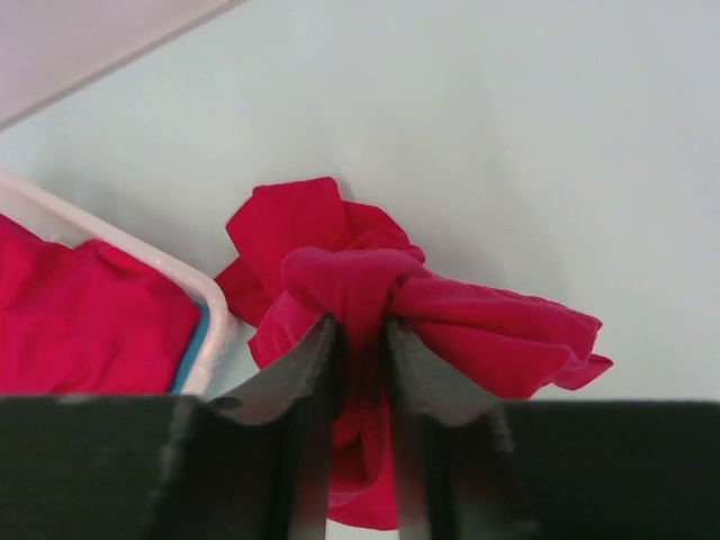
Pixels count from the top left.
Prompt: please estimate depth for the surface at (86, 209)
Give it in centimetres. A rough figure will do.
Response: 50 centimetres

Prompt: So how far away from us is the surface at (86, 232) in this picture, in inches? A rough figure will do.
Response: 15 inches

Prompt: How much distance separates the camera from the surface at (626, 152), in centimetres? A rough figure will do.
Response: 37 centimetres

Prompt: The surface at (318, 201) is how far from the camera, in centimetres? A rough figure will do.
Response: 41 centimetres

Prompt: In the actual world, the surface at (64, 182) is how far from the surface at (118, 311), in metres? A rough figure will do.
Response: 0.25 metres

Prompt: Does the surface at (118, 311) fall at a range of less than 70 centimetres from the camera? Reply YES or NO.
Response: YES

